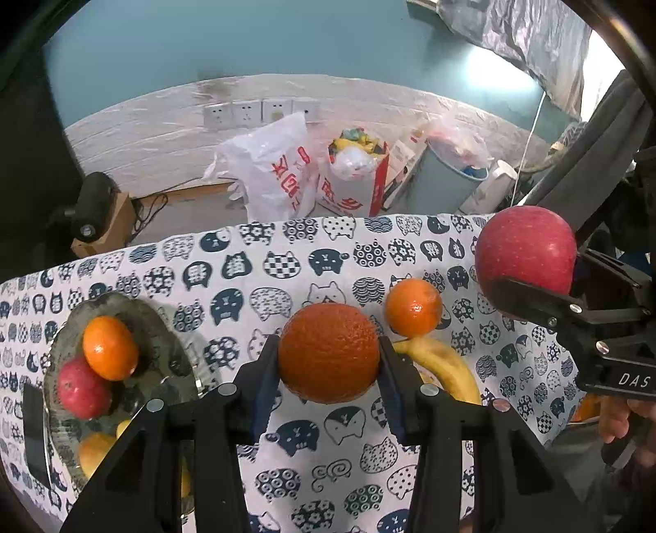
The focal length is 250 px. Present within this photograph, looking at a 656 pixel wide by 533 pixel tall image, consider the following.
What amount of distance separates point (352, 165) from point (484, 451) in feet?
2.025

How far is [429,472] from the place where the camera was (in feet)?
0.139

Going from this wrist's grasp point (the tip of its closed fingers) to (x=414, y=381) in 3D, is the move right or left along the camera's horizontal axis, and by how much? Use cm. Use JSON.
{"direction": "right", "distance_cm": 3.3}

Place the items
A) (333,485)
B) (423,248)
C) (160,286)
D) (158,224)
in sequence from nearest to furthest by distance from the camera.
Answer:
(333,485)
(160,286)
(423,248)
(158,224)

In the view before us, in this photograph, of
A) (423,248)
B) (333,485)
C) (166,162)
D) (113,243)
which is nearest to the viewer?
(333,485)

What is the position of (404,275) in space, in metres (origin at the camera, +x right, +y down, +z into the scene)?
(0.097, -0.001, 0.305)

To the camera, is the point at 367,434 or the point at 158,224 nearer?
the point at 367,434

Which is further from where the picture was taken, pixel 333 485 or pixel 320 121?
pixel 320 121

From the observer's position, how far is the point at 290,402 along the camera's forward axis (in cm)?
20.4

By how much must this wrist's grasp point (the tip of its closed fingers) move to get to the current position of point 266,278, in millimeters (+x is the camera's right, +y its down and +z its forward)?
(-62, -33, 128)

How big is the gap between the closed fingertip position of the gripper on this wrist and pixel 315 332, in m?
0.038

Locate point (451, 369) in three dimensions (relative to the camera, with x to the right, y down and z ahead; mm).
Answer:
(134, 99, 232)

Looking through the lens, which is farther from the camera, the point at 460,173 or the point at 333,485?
the point at 460,173

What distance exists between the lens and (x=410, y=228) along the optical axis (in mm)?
326

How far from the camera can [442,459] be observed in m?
0.045

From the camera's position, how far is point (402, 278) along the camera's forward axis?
304 mm

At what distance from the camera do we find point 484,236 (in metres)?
0.121

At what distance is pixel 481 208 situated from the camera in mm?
965

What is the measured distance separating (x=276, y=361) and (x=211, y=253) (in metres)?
0.204

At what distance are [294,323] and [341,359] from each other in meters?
0.025

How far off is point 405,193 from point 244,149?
0.585m

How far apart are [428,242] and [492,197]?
0.866 meters

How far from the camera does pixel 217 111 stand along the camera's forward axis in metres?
0.546

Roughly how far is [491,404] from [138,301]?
10.46 inches

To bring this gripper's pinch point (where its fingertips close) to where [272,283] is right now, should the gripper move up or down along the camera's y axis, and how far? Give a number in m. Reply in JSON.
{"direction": "up", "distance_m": 0.027}

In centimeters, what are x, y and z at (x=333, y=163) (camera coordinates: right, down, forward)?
(2.0, -28.8, 59.7)

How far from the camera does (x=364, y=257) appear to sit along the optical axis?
0.992 feet
